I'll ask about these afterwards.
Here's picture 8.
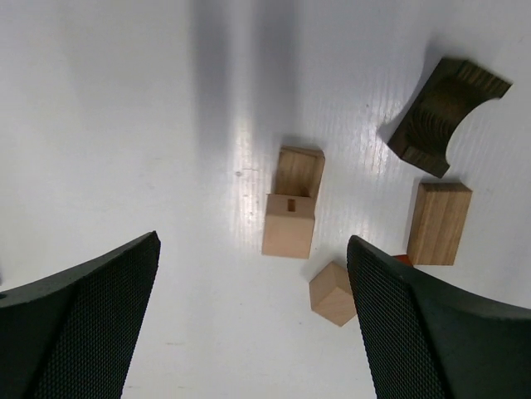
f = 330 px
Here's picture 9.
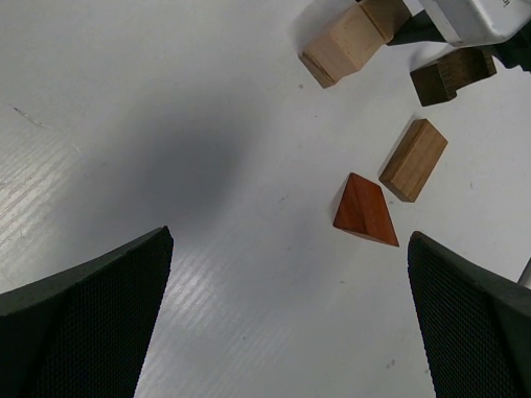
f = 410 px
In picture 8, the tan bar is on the right.
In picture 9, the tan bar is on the right.
